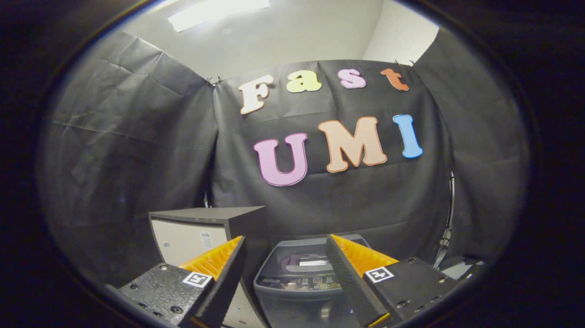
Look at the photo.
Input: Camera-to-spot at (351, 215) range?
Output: That's 0.750 metres.
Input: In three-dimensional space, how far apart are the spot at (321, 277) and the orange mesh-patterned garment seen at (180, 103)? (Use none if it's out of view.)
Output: none
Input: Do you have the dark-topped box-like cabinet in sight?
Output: yep
